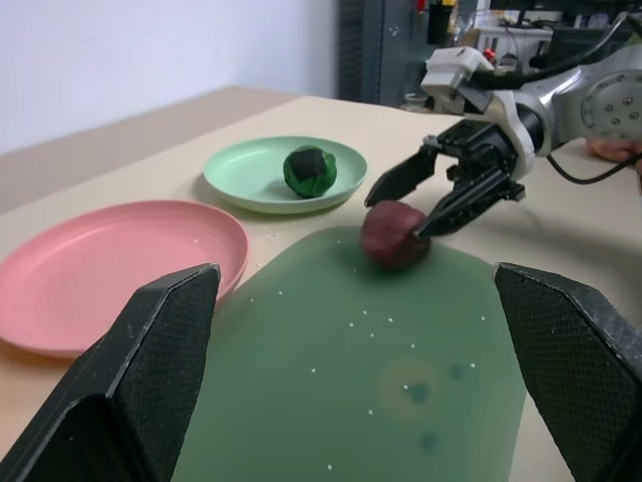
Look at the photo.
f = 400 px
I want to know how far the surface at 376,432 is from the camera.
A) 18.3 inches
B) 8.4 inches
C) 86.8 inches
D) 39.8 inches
B
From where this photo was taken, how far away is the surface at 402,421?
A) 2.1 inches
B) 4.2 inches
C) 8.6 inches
C
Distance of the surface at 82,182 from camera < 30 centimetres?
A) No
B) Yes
A
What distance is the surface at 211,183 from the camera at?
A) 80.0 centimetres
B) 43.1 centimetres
B
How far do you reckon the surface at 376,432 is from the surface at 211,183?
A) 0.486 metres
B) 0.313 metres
B
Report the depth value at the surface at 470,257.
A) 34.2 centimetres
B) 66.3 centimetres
A
